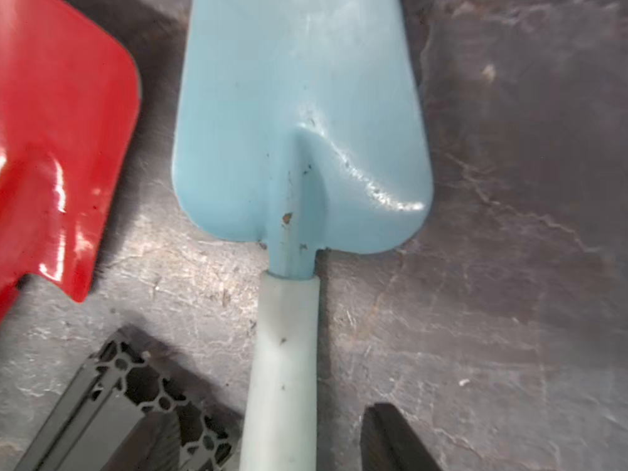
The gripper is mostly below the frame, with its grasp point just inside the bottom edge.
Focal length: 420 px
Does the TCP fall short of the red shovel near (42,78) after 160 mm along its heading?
nope
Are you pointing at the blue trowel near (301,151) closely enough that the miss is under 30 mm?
nope
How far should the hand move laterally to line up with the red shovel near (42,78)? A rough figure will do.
71 mm to the left
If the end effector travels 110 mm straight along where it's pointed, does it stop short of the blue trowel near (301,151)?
nope
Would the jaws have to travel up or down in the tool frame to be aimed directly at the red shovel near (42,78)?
up
